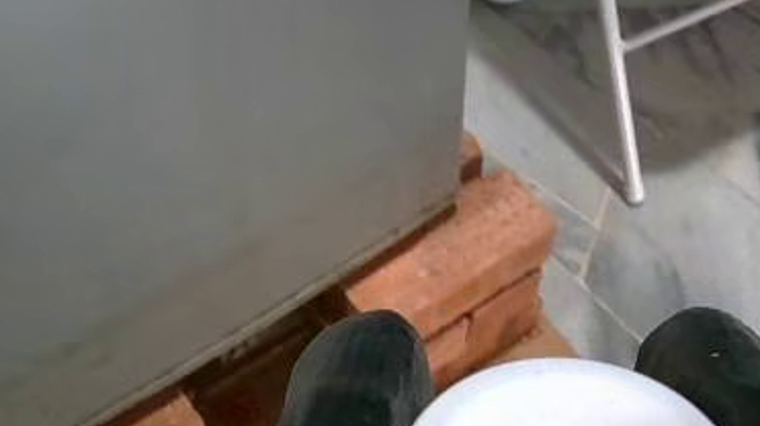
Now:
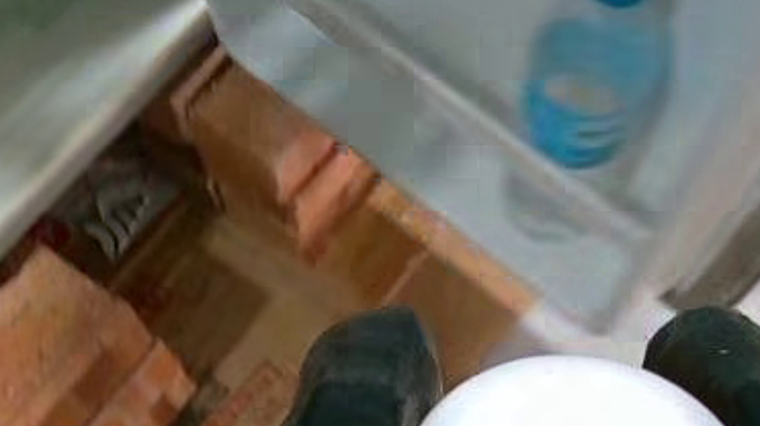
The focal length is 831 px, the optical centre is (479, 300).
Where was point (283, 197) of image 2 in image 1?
hidden
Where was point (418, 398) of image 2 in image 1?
on the gripper
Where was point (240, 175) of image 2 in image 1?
hidden
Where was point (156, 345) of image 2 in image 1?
out of view
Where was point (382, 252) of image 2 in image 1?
out of view
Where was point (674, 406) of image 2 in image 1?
on the gripper
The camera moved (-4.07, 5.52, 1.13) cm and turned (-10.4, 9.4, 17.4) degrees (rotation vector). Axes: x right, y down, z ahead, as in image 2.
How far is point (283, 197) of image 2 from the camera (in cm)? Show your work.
Match in image 1: hidden, so can't triangulate
Depth by eye ≈ 73.6 cm
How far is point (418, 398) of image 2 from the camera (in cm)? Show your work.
Match in image 1: it moves with the camera, so can't triangulate
Depth by eye ≈ 7.8 cm
